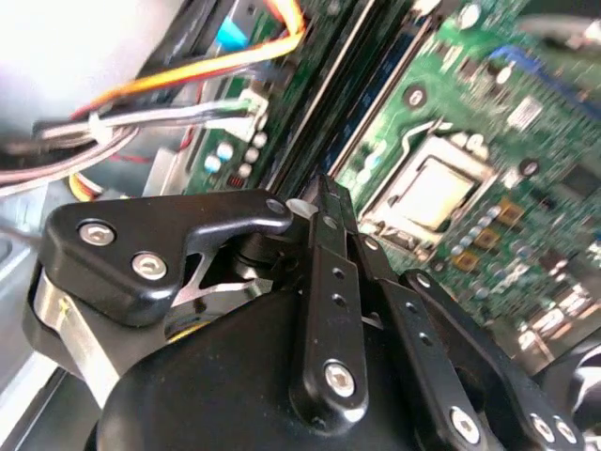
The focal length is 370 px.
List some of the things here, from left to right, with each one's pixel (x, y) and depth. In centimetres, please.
yellow cable: [77, 192]; 17.4 cm
white cable connector: [244, 130]; 16.0 cm
green computer motherboard: [251, 162]; 18.5 cm
yellow cable: [292, 16]; 13.1 cm
green computer motherboard: [500, 241]; 22.0 cm
blue cable: [509, 53]; 15.4 cm

